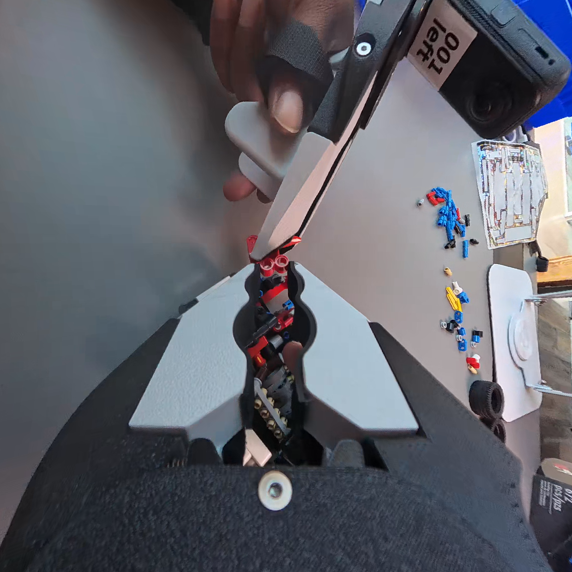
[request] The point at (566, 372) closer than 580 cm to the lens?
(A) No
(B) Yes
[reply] (B)
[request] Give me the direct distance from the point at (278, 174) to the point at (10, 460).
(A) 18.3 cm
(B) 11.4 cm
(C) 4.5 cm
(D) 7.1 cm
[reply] (A)
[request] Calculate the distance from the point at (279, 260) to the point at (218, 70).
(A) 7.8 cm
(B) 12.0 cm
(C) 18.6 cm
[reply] (B)
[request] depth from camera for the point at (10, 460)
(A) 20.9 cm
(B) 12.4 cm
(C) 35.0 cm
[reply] (B)
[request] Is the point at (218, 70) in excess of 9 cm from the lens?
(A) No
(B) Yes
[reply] (B)
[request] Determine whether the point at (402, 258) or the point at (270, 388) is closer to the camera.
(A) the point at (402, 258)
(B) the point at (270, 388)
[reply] (B)
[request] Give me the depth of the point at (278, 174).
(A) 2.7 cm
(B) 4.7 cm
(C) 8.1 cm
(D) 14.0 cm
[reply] (D)
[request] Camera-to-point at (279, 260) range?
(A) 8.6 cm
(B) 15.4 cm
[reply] (B)
